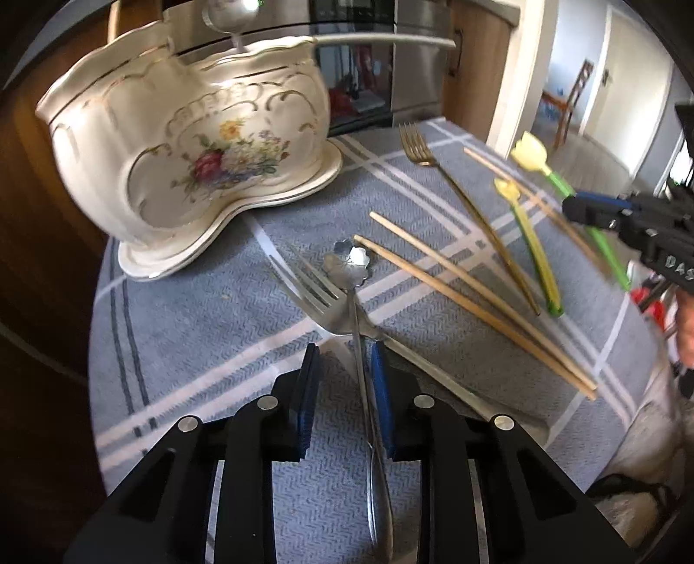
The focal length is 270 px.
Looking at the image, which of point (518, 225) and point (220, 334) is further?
point (518, 225)

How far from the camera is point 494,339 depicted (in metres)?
0.129

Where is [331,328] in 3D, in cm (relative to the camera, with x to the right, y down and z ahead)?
(-0.8, 2.1, 13.5)

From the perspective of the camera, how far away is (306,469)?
0.097m

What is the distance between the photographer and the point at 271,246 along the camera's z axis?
0.545 ft

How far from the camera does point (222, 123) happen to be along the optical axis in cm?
10.5

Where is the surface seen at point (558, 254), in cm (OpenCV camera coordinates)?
(16.6, -2.6, 16.1)

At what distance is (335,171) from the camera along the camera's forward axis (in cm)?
17.2

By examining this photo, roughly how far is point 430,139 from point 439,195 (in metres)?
0.104

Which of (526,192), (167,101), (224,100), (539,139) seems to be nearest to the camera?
(167,101)

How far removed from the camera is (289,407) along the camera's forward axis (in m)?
0.073

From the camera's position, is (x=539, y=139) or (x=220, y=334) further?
(x=539, y=139)

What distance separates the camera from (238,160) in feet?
0.412

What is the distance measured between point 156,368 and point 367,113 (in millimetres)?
525

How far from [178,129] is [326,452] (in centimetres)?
16.2

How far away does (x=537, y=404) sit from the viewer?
106 mm
